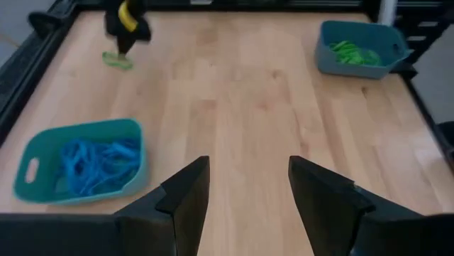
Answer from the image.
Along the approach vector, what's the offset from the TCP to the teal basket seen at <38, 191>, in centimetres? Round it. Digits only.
16
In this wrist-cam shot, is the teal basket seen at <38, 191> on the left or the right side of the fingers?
left
